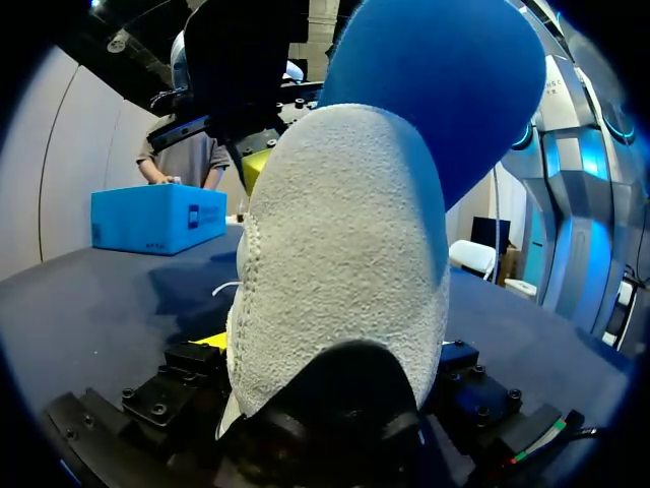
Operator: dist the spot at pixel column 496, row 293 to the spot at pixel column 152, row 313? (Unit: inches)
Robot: 19.3
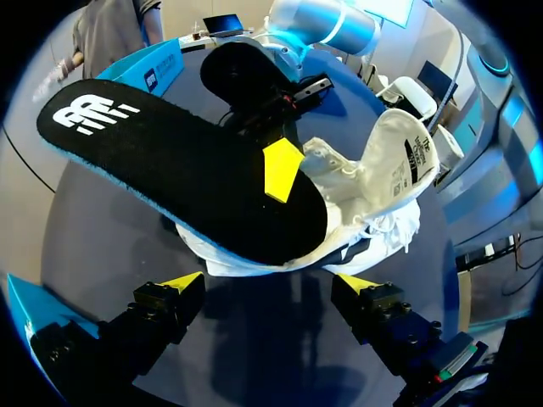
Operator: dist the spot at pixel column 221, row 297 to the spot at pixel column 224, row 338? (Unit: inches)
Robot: 2.0
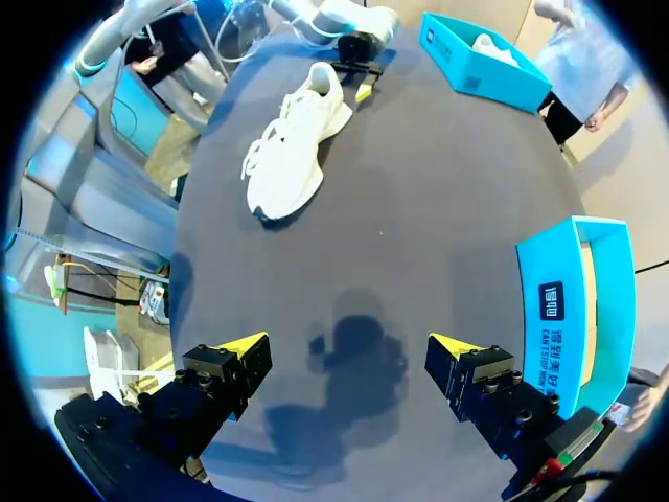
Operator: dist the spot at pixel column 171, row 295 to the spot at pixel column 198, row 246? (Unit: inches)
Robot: 4.5
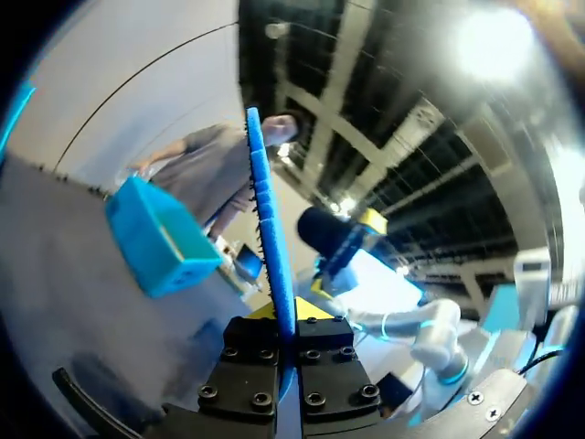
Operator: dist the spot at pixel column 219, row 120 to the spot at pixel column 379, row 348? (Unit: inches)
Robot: 137.0
